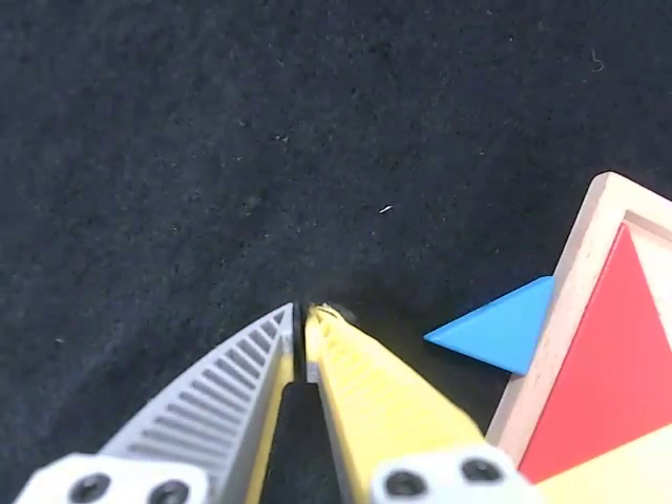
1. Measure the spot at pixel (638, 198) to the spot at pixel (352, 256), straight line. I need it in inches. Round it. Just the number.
4
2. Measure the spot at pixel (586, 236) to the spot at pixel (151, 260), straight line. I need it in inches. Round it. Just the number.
6
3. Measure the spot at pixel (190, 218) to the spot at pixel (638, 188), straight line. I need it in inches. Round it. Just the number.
6
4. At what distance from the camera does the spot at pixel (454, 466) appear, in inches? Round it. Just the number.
3
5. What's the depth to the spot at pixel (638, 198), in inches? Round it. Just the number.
6
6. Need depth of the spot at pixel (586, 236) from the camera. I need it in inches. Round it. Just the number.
6
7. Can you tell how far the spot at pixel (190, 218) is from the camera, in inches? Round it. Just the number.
6
